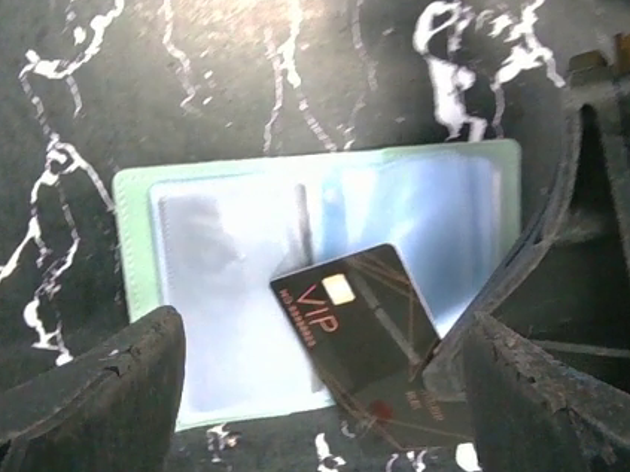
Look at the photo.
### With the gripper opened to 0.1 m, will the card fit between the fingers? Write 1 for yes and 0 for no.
1

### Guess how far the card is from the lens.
0.241 m

